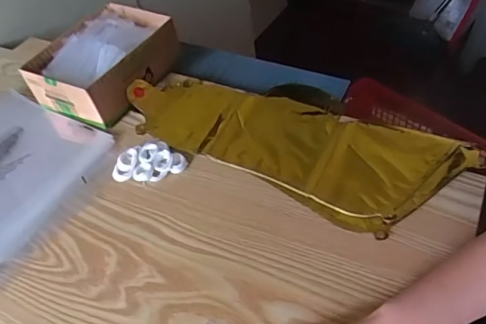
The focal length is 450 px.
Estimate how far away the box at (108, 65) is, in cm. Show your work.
Endpoints: (49, 109), (168, 16)
Physical size ≈ 22.0 cm
Size in pixels = √((168 - 49)² + (109 - 16)²) = 151 px
Distance from the camera = focal length · physical size / size in pixels = 450 · 22.0 / 151 = 65.6 cm
